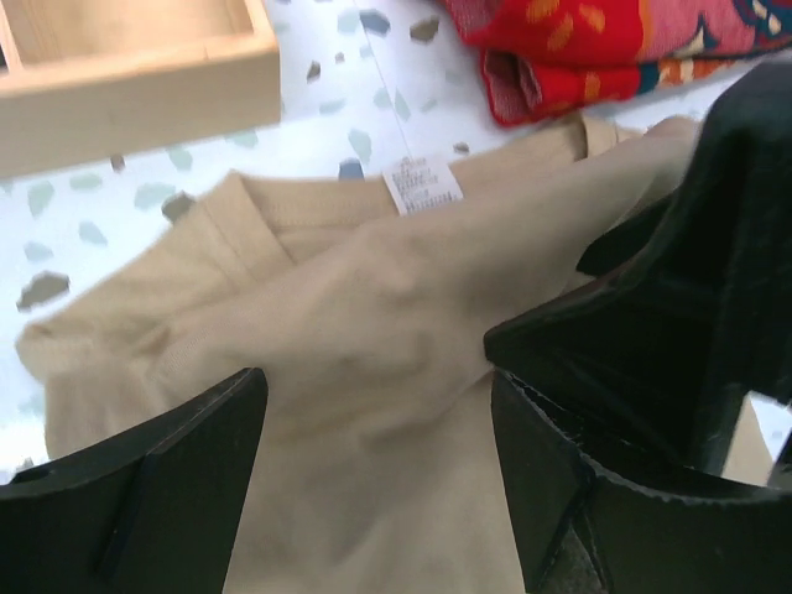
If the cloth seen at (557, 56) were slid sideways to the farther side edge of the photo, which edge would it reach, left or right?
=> left
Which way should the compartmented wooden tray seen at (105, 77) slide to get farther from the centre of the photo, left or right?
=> left
